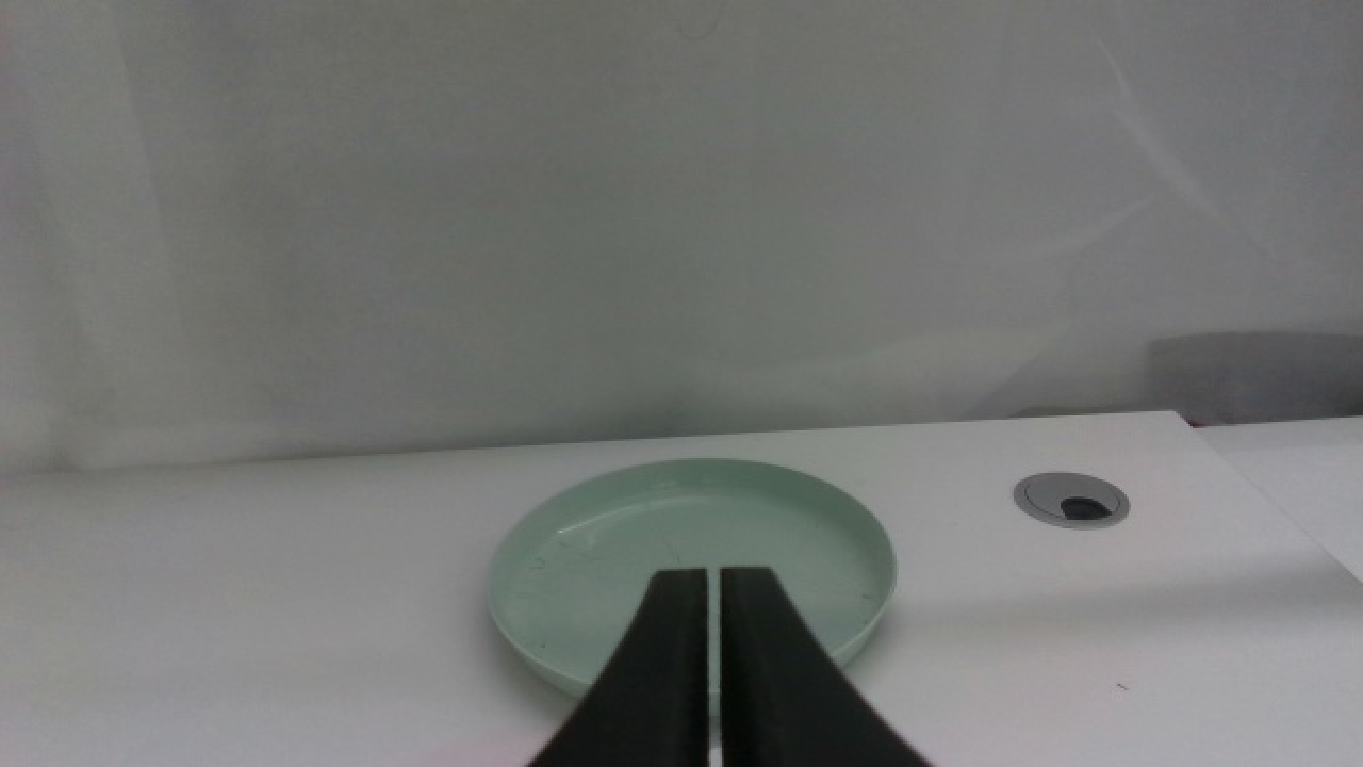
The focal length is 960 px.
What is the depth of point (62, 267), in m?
0.547
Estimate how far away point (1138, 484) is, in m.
0.522
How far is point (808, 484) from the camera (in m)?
0.498
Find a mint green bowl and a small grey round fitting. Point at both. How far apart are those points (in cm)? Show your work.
Mint green bowl: at (703, 512), depth ≈ 50.5 cm
Small grey round fitting: at (1080, 501), depth ≈ 50.5 cm
Gap across the image ≈ 19.7 cm
Depth gap = 50.5 - 50.5 = 0.0 cm
Total distance = √(gap across the image² + depth gap²) = √(19.7² + 0.0²) = 19.7 cm
